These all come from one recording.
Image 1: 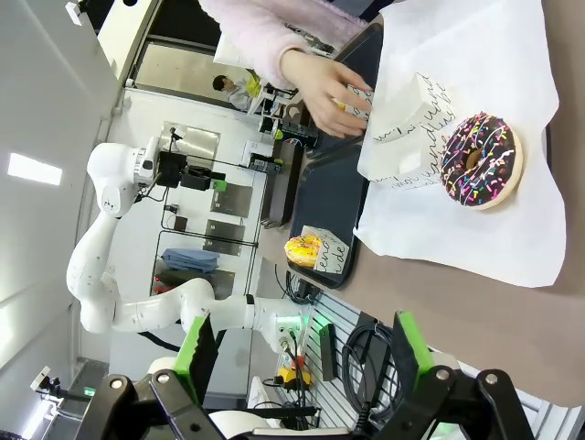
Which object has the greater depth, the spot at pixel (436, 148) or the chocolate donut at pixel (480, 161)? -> the spot at pixel (436, 148)
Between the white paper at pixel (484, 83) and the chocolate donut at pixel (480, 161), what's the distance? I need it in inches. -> about 4.3 inches
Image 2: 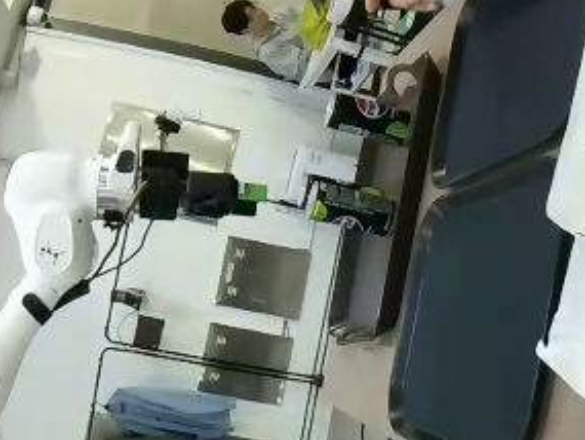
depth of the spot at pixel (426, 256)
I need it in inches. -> about 32.2 inches
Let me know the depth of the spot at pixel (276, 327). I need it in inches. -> about 176.6 inches
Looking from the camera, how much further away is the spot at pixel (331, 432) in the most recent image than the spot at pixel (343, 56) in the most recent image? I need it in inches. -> about 36.3 inches
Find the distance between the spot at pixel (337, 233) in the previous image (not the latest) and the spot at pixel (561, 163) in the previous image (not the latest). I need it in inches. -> about 17.0 inches
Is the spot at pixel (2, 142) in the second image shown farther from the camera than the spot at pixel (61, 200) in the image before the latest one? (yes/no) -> yes
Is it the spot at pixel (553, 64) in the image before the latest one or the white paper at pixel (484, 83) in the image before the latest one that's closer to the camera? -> the spot at pixel (553, 64) in the image before the latest one
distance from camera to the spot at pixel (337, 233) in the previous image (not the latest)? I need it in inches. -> about 24.3 inches
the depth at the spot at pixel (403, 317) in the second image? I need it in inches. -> about 32.7 inches
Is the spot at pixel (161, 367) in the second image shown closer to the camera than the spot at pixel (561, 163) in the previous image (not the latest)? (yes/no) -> no
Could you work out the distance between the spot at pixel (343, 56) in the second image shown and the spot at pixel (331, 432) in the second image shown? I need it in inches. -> about 90.4 inches
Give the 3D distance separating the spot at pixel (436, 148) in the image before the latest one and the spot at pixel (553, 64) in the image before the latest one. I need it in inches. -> about 6.4 inches
